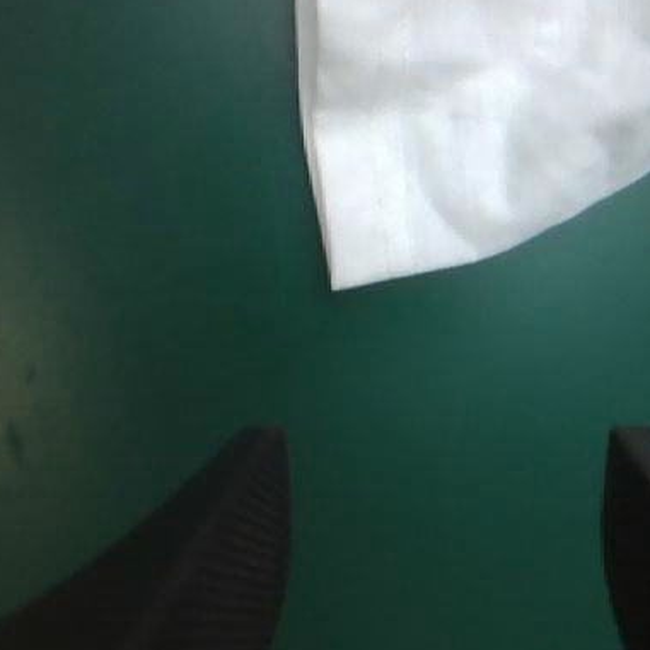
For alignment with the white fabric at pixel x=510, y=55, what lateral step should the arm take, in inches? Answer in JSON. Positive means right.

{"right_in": 0.6}

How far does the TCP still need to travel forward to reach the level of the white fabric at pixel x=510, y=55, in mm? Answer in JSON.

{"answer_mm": 102}

